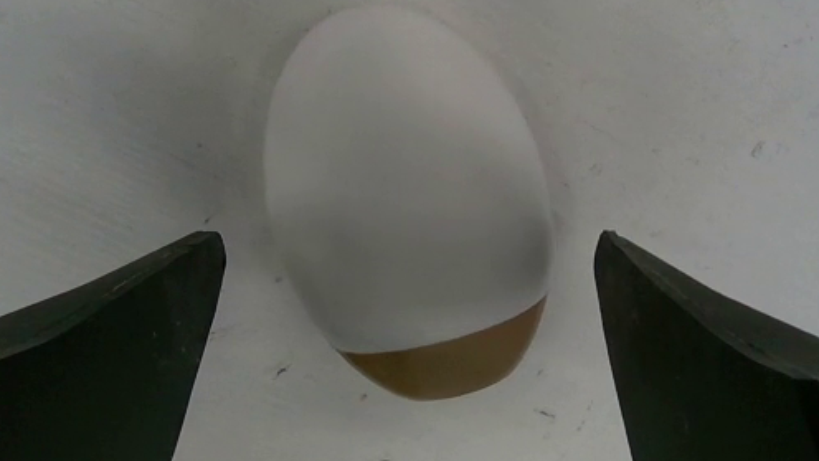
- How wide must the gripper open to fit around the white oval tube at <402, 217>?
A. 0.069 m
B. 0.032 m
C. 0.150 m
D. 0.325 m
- A.
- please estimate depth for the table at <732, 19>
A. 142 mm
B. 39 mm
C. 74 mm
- A.
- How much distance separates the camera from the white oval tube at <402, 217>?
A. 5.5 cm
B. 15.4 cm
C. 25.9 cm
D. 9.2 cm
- B.
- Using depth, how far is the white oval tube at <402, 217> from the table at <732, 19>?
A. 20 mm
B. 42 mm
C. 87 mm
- C.
